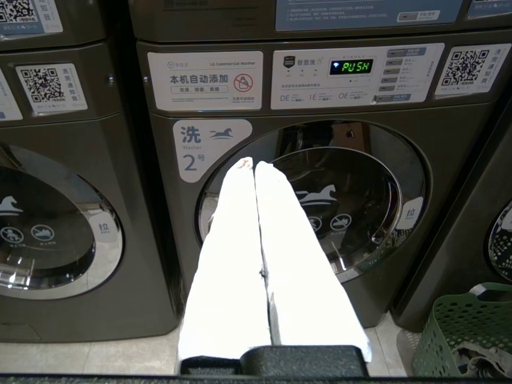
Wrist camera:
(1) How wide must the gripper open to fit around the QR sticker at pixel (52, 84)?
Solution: 3.9 in
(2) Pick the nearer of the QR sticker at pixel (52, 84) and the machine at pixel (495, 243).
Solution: the QR sticker
